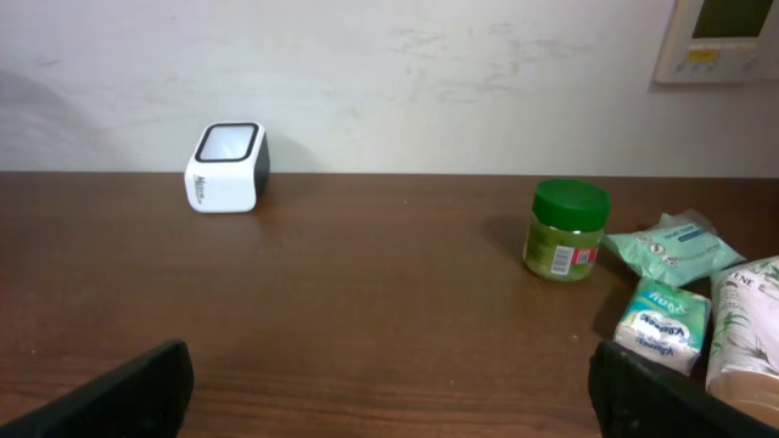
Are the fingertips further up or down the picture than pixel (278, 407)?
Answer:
Up.
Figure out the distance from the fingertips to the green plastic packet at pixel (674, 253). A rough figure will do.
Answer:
38 cm.
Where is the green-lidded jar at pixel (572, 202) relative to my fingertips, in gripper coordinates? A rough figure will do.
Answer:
Right 16 cm, down 6 cm and forward 25 cm.
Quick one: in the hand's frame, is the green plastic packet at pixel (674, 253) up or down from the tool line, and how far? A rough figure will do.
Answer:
Down 11 cm.
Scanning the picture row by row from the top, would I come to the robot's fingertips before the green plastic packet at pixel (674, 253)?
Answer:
No.
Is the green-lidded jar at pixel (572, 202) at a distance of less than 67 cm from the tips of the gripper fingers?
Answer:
Yes.
